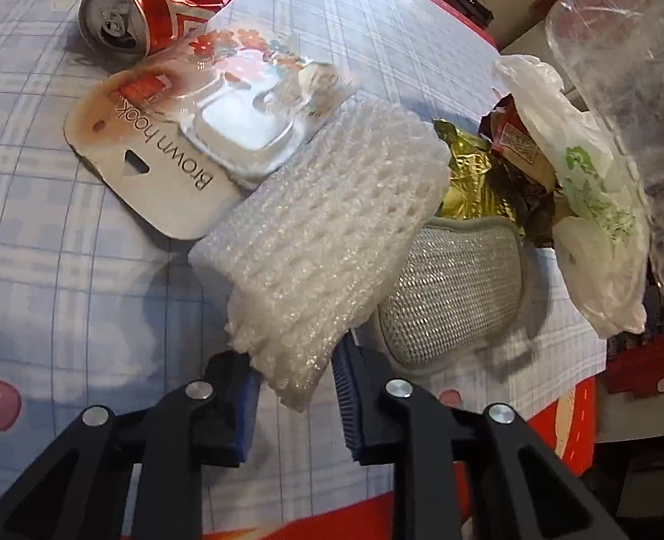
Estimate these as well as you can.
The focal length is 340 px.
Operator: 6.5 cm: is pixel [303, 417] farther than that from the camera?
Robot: Yes
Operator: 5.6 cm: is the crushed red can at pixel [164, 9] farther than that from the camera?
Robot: Yes
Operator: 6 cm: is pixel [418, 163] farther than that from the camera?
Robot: Yes
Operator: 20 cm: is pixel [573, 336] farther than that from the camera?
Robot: Yes
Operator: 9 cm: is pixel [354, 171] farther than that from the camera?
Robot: Yes
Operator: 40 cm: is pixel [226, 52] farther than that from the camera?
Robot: No
